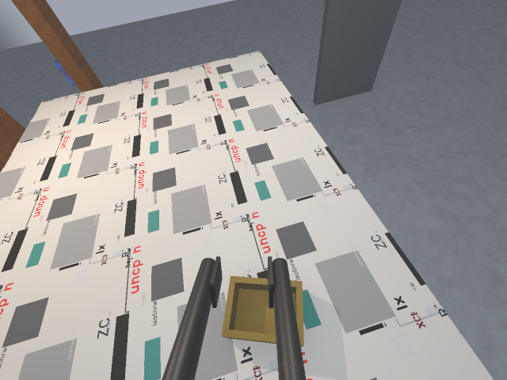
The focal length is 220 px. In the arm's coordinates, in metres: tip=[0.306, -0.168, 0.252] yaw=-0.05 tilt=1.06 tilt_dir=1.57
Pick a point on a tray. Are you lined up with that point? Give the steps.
Tray: pixel (256, 310)
Going straight down, the gripper lands at: (265, 313)
Offset right in the image ~ -0.012 m
Offset up in the image ~ 0.003 m
Image right, in the arm's axes = (cos(yaw), sin(yaw)) = (cos(-0.05), sin(-0.05)) = (0.999, -0.050)
Image up, in the arm's axes = (-sin(yaw), cos(yaw)) = (0.050, 0.999)
Move = offset right * image right + offset up * image up = -0.012 * (0.999, -0.050) + 0.003 * (0.050, 0.999) = (-0.012, 0.004) m
New position = tip + move = (0.306, -0.168) + (-0.012, 0.004) = (0.294, -0.164) m
Length of the move = sqrt((-0.012)**2 + 0.004**2) = 0.013 m
Lined up (within 0.02 m)? 0.013 < 0.02, so yes
